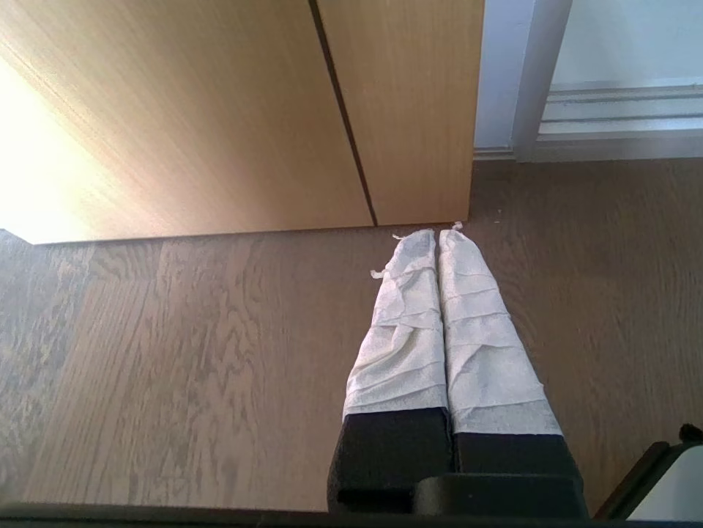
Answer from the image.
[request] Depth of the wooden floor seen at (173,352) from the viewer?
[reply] 806 millimeters
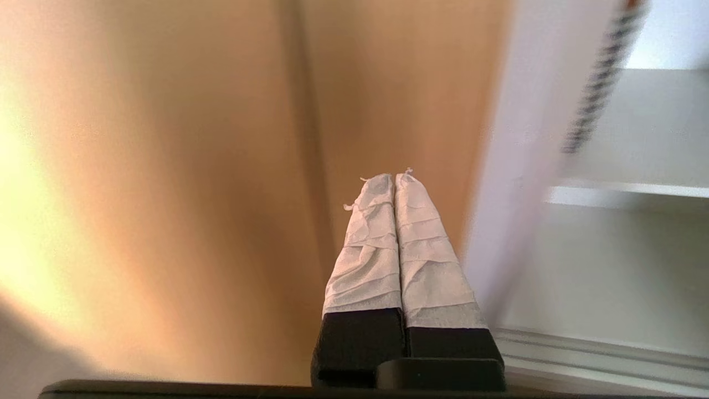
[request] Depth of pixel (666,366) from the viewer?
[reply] 785 millimeters
